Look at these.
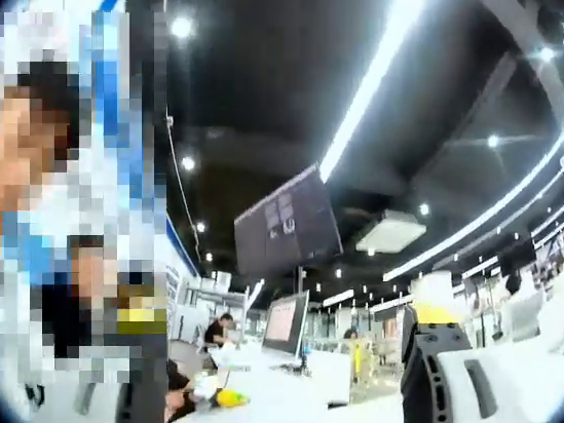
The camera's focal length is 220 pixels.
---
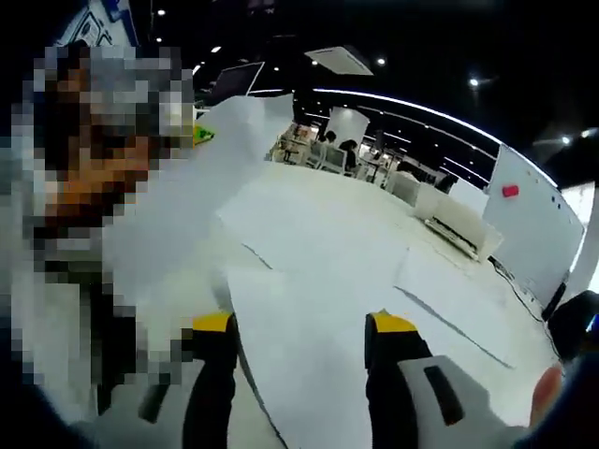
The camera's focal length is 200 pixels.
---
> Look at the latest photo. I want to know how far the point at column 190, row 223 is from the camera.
Around 0.20 m.
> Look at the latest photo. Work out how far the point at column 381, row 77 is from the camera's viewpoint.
I'd estimate 2.82 m.
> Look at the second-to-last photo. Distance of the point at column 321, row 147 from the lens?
2.37 m, roughly.
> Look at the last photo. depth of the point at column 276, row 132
That's 0.20 m.
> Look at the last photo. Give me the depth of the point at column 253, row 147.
Looks like 0.20 m.
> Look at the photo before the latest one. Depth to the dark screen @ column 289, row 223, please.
Somewhere near 0.86 m.
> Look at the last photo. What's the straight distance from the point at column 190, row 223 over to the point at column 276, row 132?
I'd say 0.14 m.
